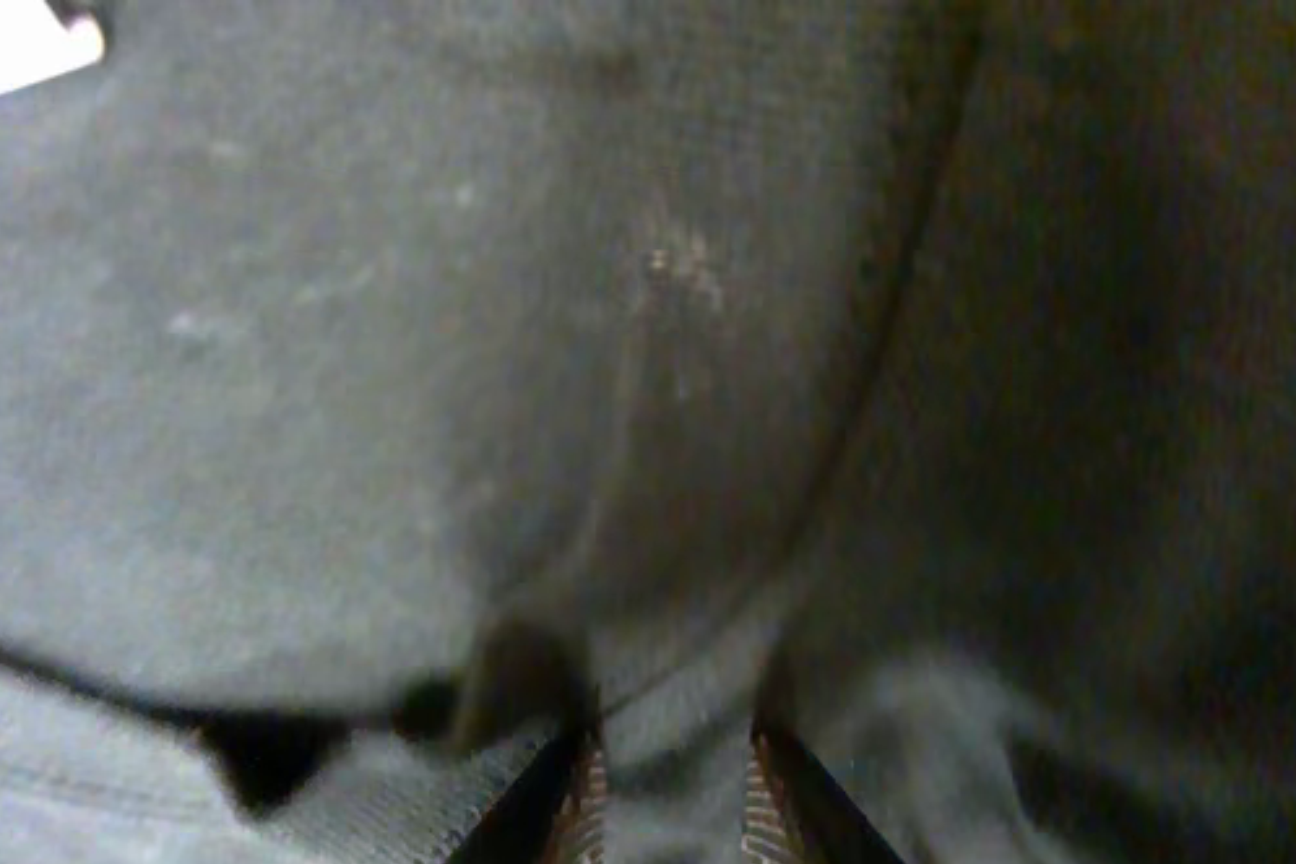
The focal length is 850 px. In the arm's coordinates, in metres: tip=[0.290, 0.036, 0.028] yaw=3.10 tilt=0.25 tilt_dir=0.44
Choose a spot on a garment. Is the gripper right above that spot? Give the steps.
Garment: pixel (363, 347)
Spot straight below the gripper: (674, 756)
Offset right in the picture ≈ -0.038 m
Offset up in the picture ≈ 0.042 m
Picture right, in the arm's axes = (cos(yaw), sin(yaw)) = (cos(3.10), sin(3.10)) = (-0.999, 0.042)
Picture up, in the arm's axes = (-sin(yaw), cos(yaw)) = (-0.042, -0.999)
Move = offset right × picture right + offset up × picture up = -0.038 × (-0.999, 0.042) + 0.042 × (-0.042, -0.999) = (0.036, -0.044) m
Goal = tip + move = (0.290, 0.036) + (0.036, -0.044) = (0.326, -0.008) m
Length of the move = √(0.036² + (-0.044)²) = 0.057 m
Lined up (within 0.02 m)? 0.057 ≥ 0.02, so no
